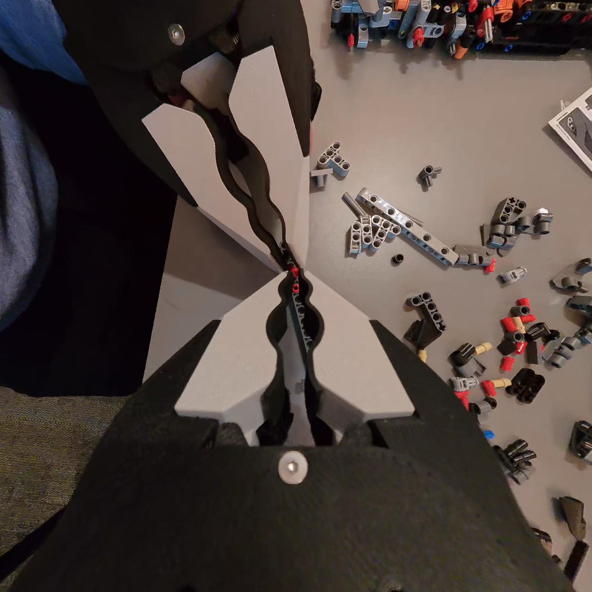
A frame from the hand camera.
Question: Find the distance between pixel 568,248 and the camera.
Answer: 19.1 centimeters

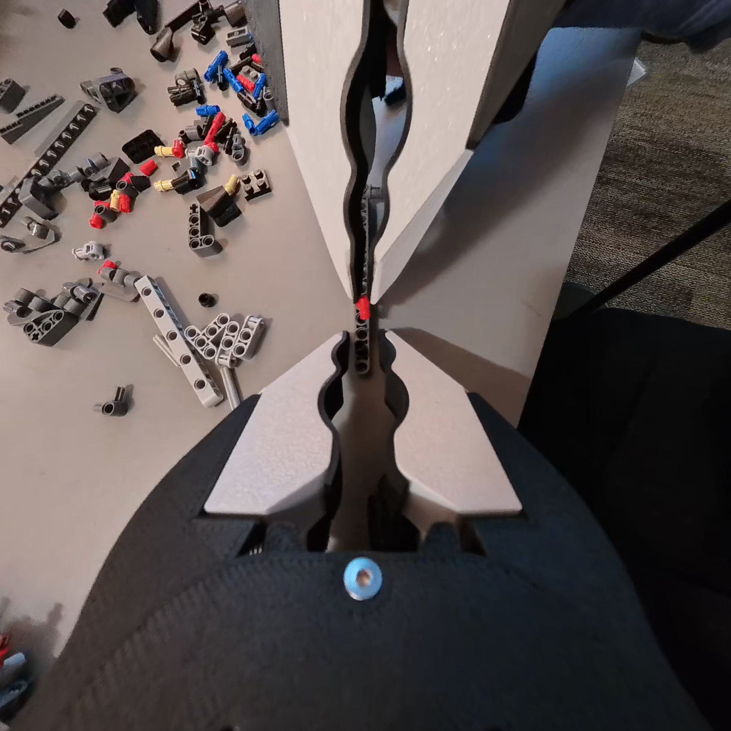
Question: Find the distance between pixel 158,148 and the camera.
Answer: 19.4 centimeters

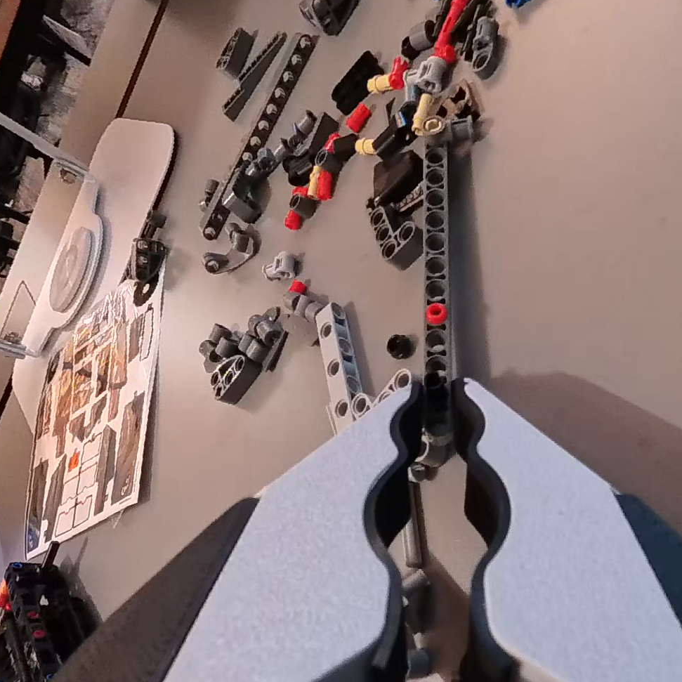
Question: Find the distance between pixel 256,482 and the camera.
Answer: 21.8 centimeters

